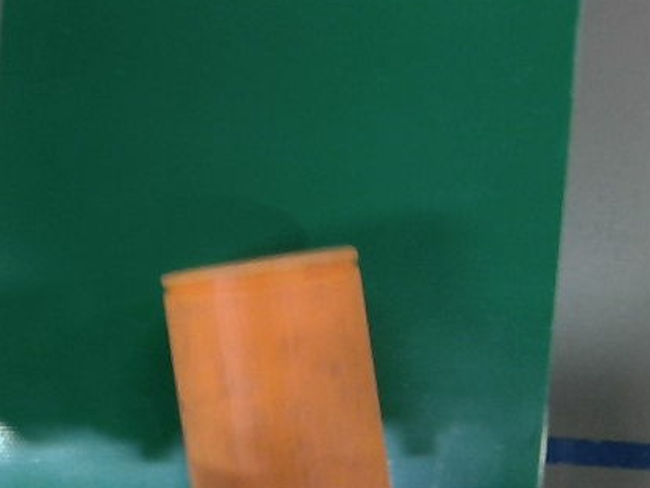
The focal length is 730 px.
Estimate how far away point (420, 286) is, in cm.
18.5
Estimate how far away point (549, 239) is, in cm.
18.5
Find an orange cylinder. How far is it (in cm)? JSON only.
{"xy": [270, 337], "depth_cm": 15.2}
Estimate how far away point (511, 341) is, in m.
0.186
